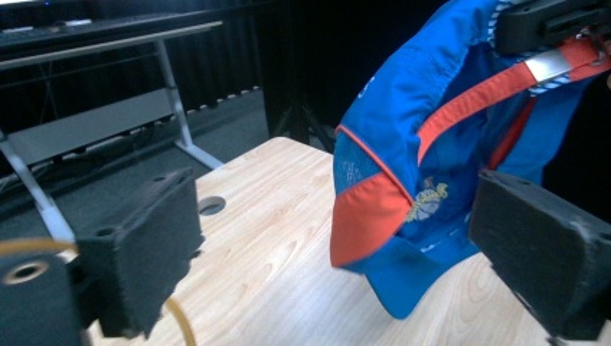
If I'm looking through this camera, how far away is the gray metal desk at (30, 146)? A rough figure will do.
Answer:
135 cm
